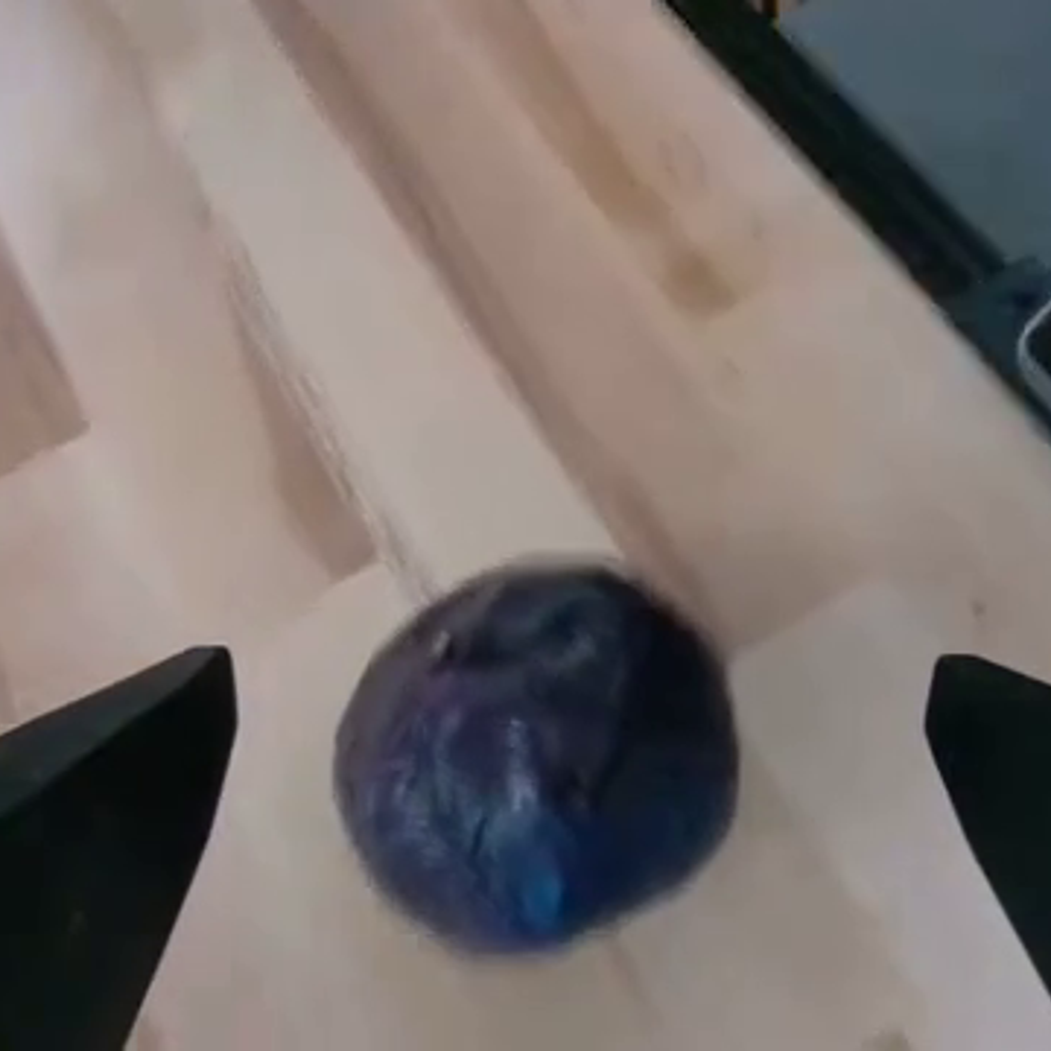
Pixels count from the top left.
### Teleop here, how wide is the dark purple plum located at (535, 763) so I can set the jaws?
6.2 centimeters.

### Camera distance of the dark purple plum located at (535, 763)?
13.3 centimeters.

